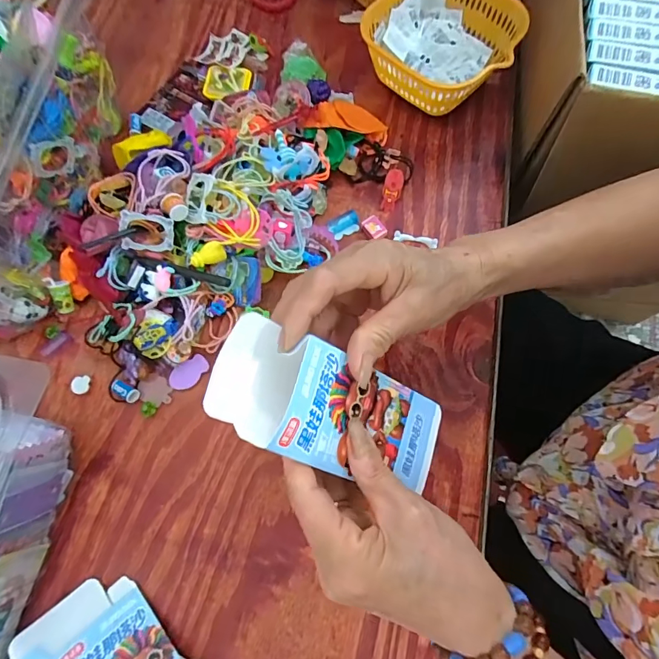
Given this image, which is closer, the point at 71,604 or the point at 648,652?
the point at 648,652

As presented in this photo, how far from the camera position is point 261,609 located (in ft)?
1.057

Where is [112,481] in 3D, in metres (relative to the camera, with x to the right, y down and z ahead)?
(-0.179, 0.126, 0.355)

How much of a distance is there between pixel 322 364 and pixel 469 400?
18.0 centimetres

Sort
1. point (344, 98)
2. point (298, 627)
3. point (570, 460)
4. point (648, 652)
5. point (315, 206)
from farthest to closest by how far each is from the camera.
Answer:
point (344, 98), point (315, 206), point (570, 460), point (298, 627), point (648, 652)

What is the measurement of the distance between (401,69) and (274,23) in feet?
0.675

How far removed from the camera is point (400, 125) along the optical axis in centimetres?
44.9

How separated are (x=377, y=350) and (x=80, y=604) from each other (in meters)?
0.296

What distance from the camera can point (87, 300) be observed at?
0.403 meters

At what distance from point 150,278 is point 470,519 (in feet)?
1.077

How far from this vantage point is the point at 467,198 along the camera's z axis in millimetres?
425

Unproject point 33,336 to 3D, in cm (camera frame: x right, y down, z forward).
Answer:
(-27.0, 0.6, 39.3)

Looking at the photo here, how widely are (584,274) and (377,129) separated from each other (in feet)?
0.787

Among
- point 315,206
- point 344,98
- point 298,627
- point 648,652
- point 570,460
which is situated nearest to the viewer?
point 648,652

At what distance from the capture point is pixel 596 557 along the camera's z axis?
26.4 cm

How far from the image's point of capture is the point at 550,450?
36.1cm

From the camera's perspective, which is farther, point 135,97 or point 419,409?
point 135,97

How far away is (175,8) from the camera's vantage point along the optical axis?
0.519m

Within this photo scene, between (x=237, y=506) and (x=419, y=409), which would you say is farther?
(x=237, y=506)

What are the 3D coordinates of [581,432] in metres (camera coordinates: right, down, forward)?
(0.206, 0.084, 0.351)

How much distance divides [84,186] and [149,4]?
0.270 meters

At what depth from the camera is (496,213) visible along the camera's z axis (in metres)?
0.416

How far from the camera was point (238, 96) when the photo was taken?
0.441 meters
